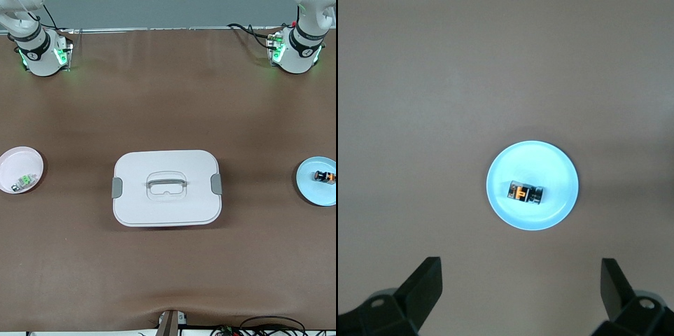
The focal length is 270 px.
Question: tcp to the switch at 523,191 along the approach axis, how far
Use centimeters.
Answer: Roughly 37 centimeters.

